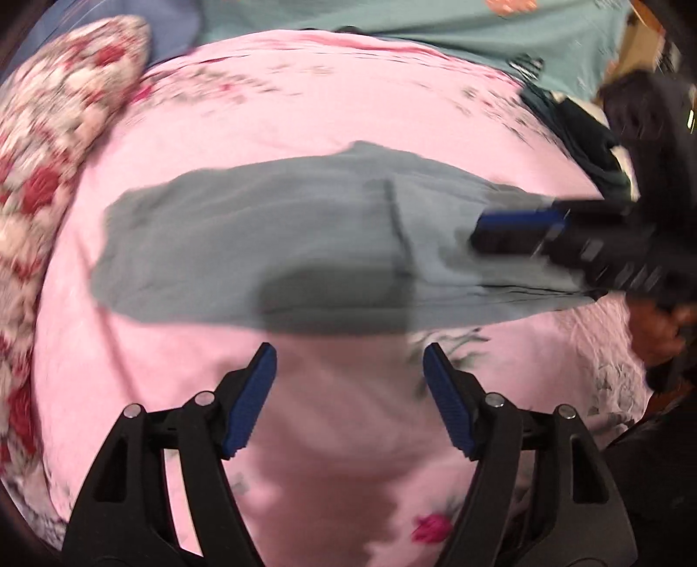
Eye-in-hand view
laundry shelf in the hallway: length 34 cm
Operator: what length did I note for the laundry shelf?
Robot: 34 cm
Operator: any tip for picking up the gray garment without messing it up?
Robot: Grip it gently through all the folded layers and lift slowly so it doesn't unfold.
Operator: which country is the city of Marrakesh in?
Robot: Morocco
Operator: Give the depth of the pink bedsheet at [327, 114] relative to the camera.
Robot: 28.3 cm
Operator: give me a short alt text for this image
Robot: Grippers over folded clothing on a bed
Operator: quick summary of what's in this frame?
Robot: A gripper camera looks down at a folded gray garment on a pink floral bedsheet, with a floral cushion on the left and another black gripper on the right.
